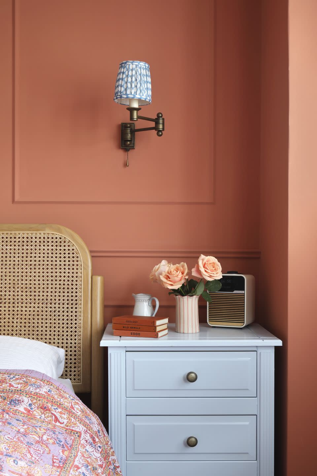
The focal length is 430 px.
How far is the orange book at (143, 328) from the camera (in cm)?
175.3
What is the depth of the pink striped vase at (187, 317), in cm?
182.2
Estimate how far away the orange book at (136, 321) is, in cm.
175.9
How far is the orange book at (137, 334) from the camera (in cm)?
175.1
